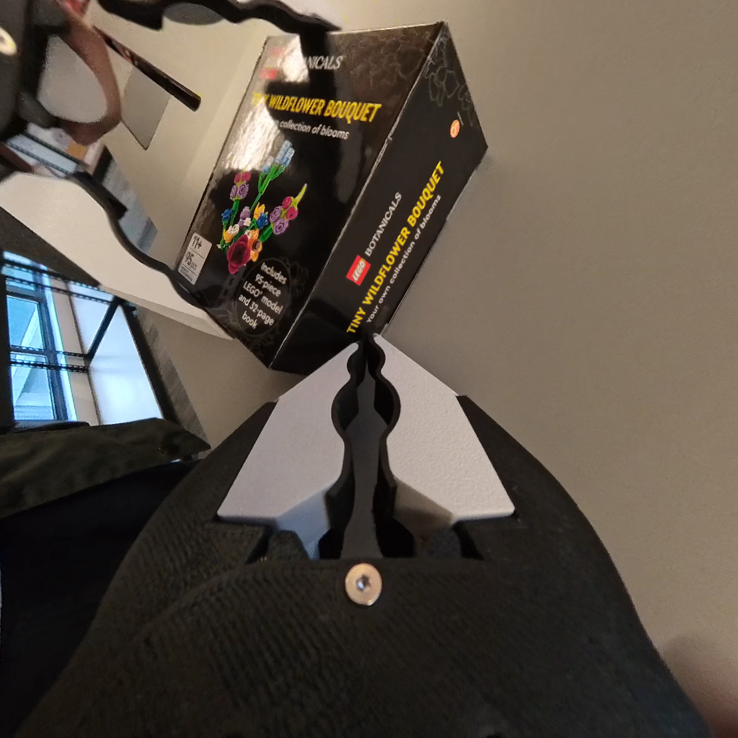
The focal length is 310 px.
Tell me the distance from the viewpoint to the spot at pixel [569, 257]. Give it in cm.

12.6

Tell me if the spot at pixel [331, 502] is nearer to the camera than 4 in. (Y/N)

Y

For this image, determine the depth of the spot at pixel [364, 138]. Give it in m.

0.114

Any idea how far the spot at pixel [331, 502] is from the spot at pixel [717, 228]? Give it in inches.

5.9

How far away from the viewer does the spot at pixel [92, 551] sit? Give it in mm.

229

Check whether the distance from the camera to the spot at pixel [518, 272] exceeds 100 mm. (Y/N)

Y

